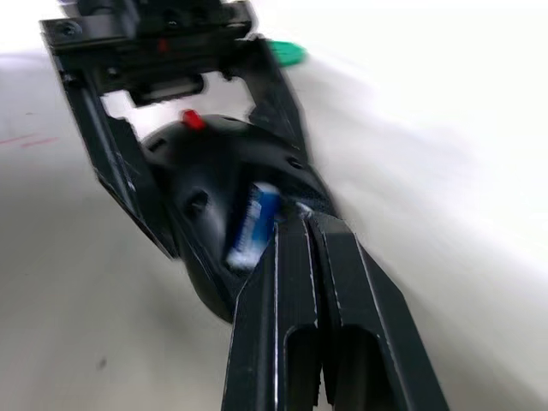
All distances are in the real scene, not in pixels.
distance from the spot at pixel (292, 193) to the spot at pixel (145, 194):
2.0 in
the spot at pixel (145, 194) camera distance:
4.5 in
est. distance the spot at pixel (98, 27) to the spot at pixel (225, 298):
4.0 in
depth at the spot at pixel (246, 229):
4.4 in
